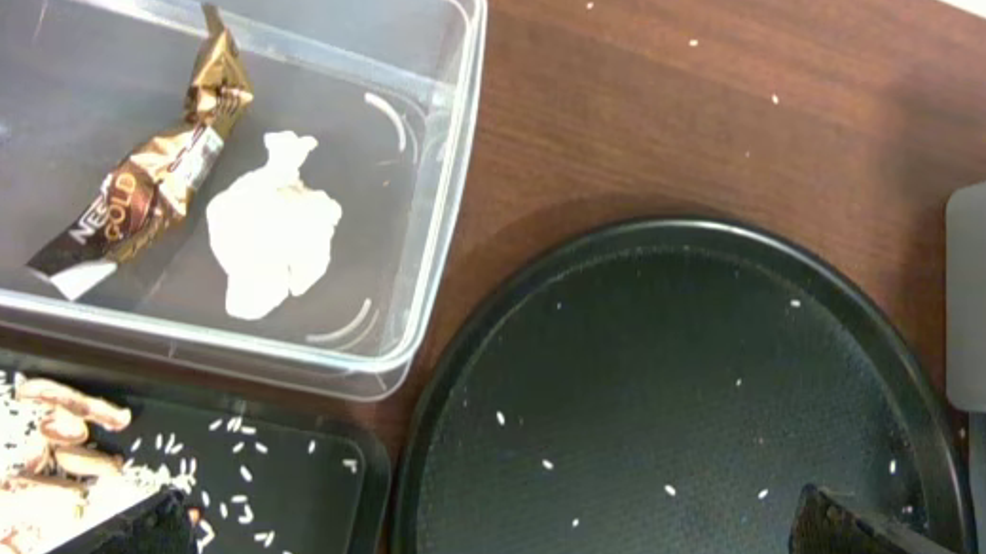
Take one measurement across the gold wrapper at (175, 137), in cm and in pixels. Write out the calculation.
Actual size ≈ 14.2 cm
Edge pixels: (67, 297), (237, 48)
Size in pixels = √((237 − 67)² + (297 − 48)²) = 301 px
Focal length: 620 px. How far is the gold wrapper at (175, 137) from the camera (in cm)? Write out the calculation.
Distance = focal length × actual size / size in pixels = 620 × 14.2 / 301 = 29.2 cm
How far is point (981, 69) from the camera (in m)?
0.509
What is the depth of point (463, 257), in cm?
36.1
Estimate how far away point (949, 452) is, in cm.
39.8
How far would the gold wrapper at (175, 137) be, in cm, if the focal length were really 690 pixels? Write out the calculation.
Distance = focal length × actual size / size in pixels = 690 × 14.2 / 301 = 32.6 cm
